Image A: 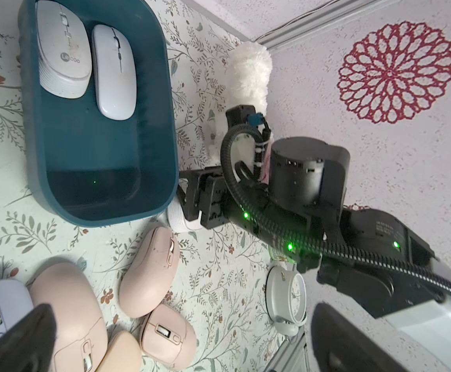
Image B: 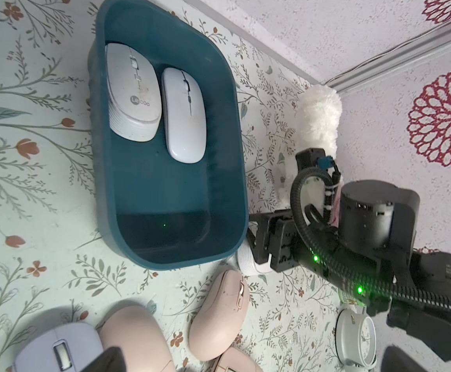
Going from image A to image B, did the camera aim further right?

no

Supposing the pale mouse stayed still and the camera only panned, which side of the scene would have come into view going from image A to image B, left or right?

left

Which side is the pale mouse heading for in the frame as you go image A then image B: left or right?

right

